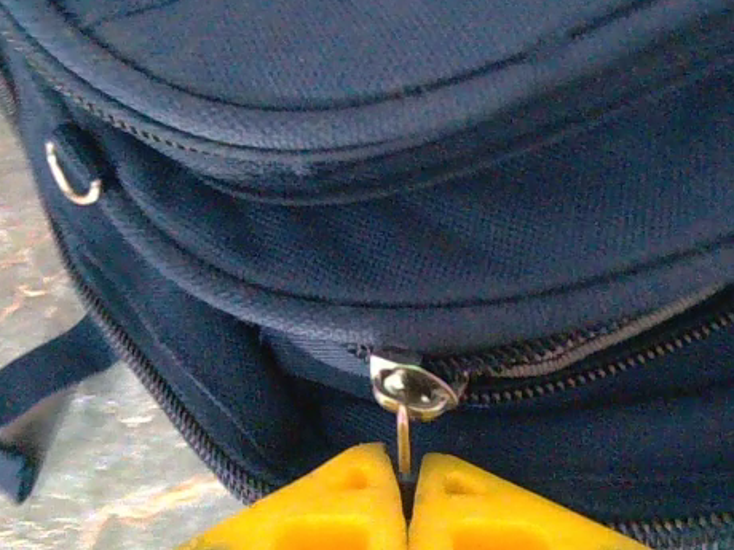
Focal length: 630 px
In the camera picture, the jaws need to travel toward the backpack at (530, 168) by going up.
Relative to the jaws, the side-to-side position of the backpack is 0.018 m to the right.
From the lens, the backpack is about 0.097 m away.
